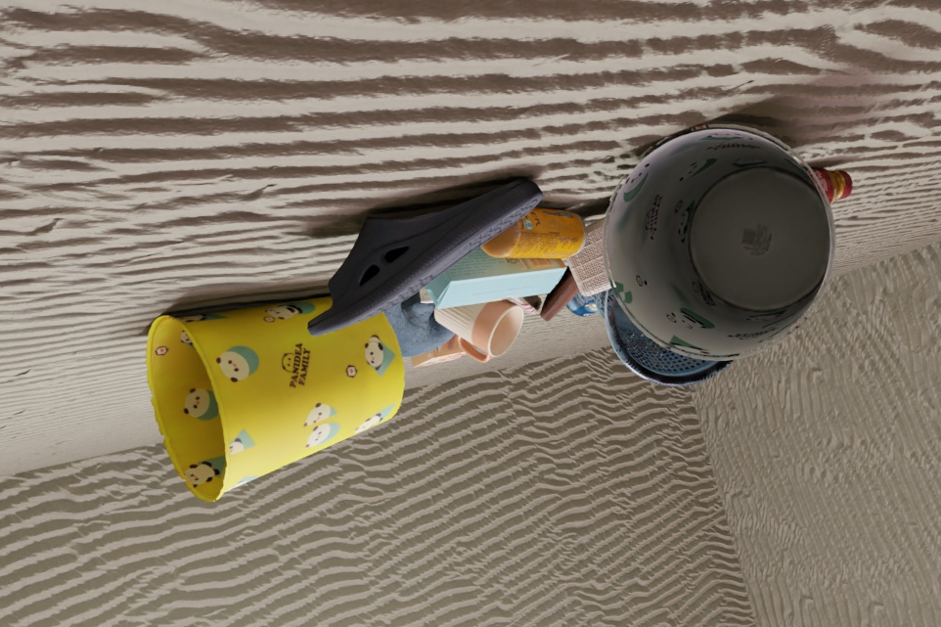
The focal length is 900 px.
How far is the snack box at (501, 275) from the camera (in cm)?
105.8
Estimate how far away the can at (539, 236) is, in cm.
101.7
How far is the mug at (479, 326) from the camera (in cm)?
132.0
